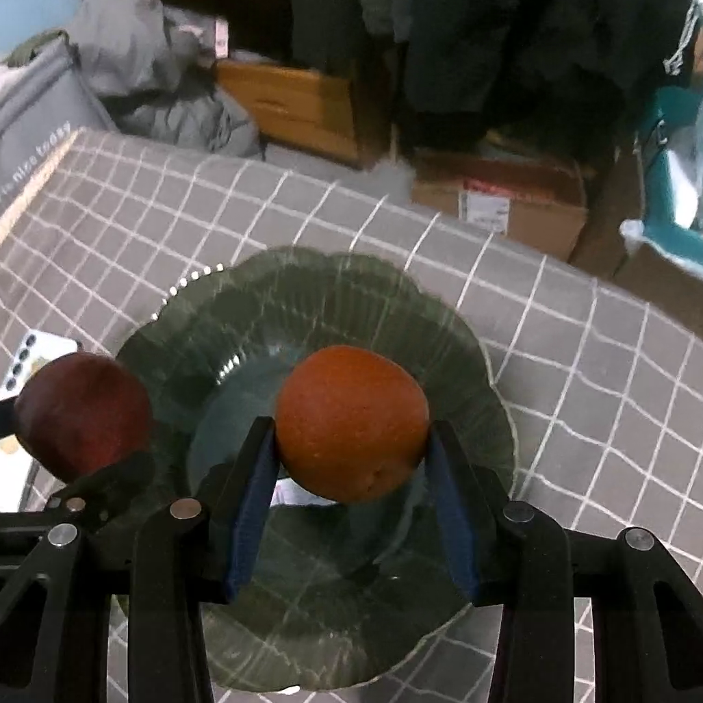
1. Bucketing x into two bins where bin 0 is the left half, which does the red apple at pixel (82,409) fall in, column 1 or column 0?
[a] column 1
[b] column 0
b
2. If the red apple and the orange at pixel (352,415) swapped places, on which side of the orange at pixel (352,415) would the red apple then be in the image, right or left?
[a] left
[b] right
b
